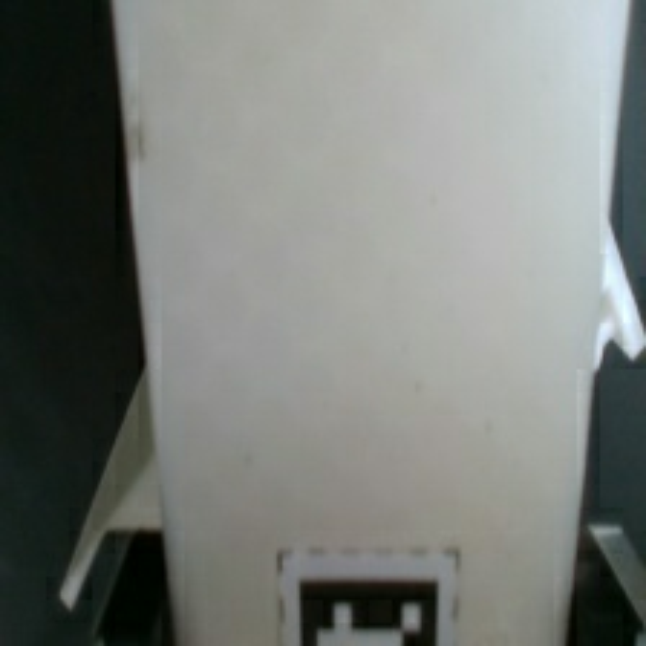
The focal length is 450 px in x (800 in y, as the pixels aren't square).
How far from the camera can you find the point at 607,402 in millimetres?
258

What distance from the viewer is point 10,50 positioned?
0.656ft

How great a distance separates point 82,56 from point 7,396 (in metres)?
0.108

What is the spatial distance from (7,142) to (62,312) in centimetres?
5.0

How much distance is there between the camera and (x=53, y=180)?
0.213 m

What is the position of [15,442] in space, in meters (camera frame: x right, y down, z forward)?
(-0.163, 0.037, 0.238)

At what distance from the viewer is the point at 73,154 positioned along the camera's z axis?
0.211 metres

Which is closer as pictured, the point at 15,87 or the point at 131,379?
the point at 15,87

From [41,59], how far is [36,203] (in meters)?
0.038

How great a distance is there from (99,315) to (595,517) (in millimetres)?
286

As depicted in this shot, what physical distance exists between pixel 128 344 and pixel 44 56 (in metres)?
0.082

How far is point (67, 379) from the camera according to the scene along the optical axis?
0.233 m

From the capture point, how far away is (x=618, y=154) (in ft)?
0.751

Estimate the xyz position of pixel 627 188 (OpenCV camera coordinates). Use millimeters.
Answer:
(153, -37, 233)

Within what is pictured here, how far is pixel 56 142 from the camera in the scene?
20.9 centimetres

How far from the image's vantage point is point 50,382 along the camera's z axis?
0.763 feet

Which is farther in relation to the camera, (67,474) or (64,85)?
(67,474)

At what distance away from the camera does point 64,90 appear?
0.673ft

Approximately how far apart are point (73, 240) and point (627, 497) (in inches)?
12.43

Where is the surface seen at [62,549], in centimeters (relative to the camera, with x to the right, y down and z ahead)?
(-14.6, 7.2, 25.2)
